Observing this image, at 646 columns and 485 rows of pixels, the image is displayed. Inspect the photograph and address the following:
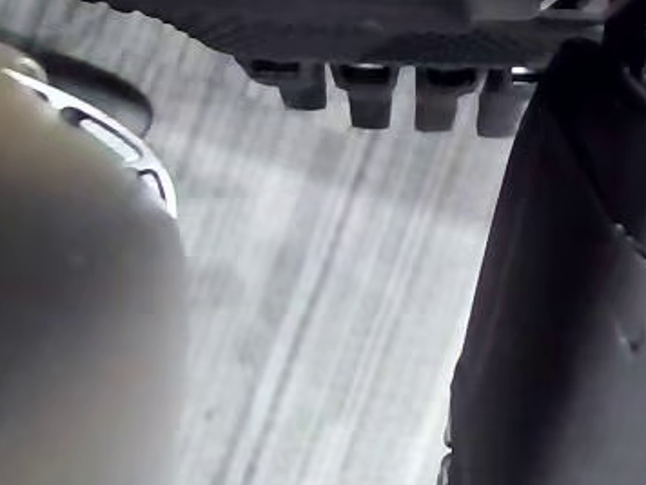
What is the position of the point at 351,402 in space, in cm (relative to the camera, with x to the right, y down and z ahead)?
(3.9, 20.4, 72.5)

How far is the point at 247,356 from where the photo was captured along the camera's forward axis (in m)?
0.689

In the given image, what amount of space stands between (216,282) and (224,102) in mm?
202

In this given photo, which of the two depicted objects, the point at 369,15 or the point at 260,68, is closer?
the point at 369,15

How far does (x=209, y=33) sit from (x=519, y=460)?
0.223ft

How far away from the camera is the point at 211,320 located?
67.1 cm

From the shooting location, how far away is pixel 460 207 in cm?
67.2

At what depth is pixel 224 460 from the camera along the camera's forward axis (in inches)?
28.43

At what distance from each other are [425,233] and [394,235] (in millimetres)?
40

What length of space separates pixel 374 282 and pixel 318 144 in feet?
0.610

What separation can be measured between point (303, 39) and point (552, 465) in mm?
62

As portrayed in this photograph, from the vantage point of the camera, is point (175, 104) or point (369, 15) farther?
point (175, 104)

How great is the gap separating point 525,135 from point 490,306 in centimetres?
2.3

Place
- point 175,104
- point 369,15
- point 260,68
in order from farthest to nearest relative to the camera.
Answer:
point 175,104
point 260,68
point 369,15

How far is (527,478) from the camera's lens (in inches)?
2.51

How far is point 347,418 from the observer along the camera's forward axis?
0.732 metres

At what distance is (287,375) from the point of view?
0.703 metres

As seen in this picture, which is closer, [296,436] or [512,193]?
[512,193]

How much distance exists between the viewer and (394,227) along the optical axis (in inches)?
26.36

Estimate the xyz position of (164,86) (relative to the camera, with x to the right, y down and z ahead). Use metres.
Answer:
(-0.158, -0.161, 0.587)

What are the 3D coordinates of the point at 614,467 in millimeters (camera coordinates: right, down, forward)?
(32, 25, 56)

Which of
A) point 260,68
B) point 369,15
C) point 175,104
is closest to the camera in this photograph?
point 369,15

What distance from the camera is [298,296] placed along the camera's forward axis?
677 millimetres
